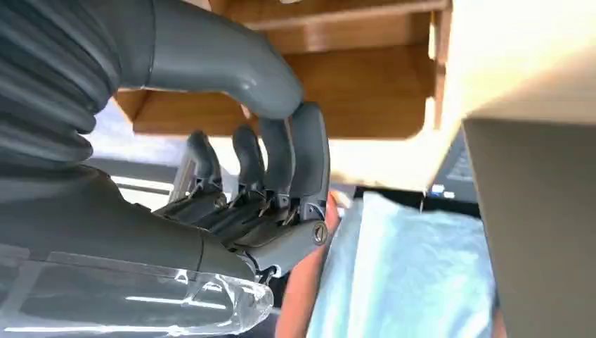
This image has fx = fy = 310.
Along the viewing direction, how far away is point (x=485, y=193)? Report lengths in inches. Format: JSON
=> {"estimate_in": 9.7}
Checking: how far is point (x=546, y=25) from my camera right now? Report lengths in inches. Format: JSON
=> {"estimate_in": 8.6}
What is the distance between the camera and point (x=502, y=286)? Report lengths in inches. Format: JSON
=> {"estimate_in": 7.3}
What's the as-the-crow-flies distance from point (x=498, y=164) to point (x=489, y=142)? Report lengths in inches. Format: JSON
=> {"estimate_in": 1.4}
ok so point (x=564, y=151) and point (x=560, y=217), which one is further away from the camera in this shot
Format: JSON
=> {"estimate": "point (x=564, y=151)"}
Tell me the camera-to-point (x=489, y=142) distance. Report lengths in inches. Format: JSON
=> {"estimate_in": 11.8}
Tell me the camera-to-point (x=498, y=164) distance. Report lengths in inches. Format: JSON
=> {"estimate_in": 10.8}
